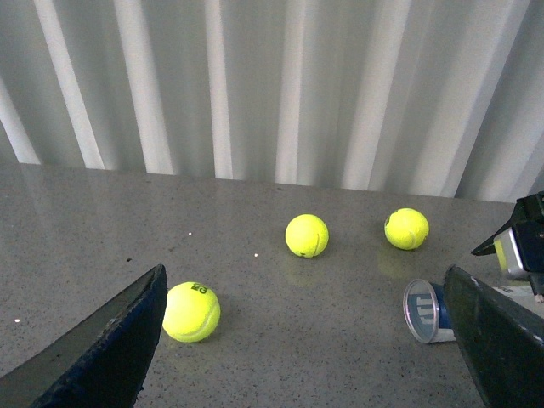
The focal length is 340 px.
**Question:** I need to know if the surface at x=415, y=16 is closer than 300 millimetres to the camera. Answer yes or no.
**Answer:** no

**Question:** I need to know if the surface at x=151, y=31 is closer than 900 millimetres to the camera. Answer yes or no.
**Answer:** yes

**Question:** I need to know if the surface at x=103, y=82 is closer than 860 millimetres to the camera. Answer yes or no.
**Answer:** yes

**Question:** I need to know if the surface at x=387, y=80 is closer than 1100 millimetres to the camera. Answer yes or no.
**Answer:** yes

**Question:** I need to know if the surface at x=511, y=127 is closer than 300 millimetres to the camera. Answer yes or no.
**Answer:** no

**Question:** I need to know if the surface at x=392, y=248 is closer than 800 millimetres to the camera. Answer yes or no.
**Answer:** yes

